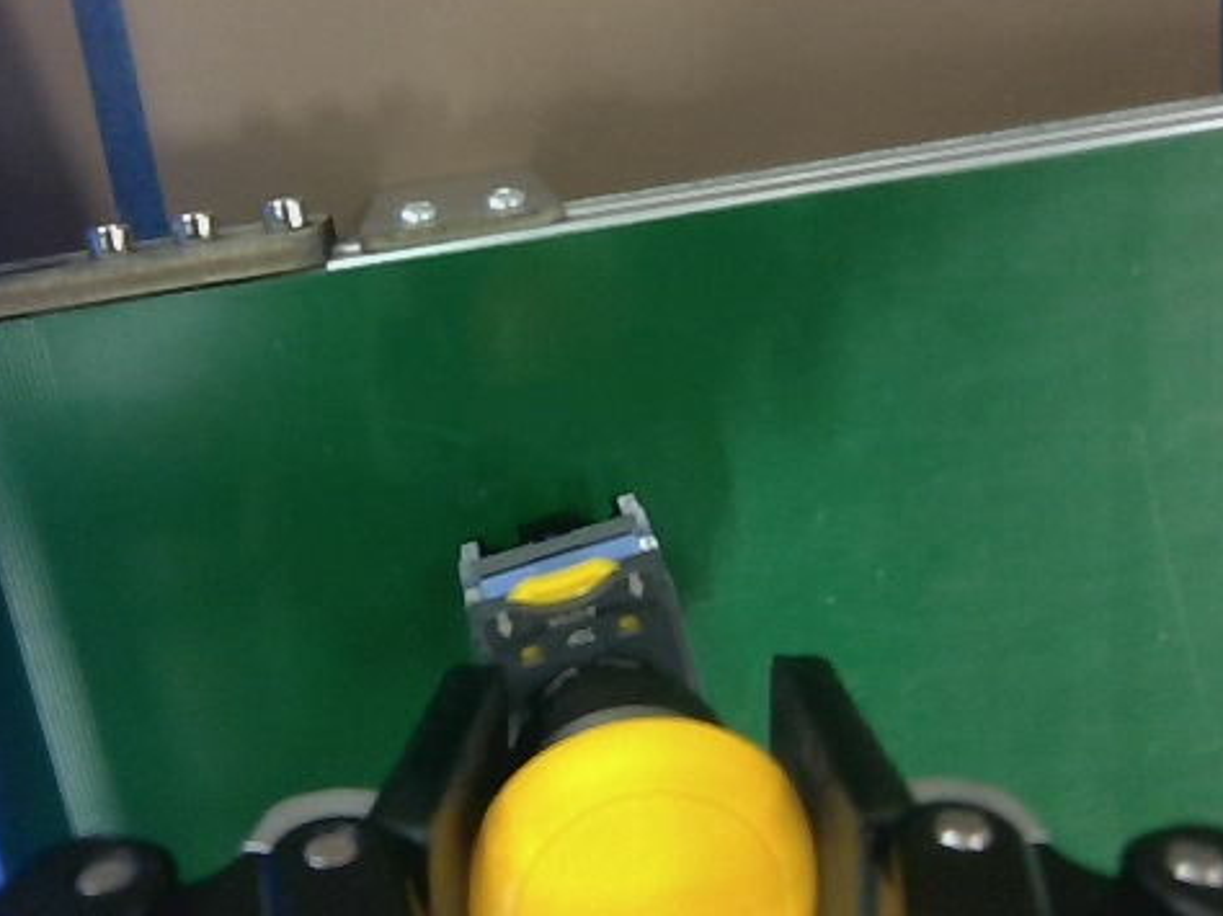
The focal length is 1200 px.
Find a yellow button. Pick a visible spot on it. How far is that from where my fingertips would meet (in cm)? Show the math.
Where the fingertips would meet: at (628, 730), depth ≈ 16.0 cm
Yellow button: at (646, 814), depth ≈ 12.3 cm
Ahead = object depth - fingertip depth = 12.3 - 16.0 = -3.7 cm
Right of the fingertips ≈ -0.1 cm
Down from the fingertips ≈ -0.5 cm
Total distance = √(ahead² + right² + down²) = √((-3.7)² + (-0.1)² + (-0.5)²) = 3.7 cm
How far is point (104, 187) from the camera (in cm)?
25.2
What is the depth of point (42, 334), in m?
0.19
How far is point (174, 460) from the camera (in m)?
0.19
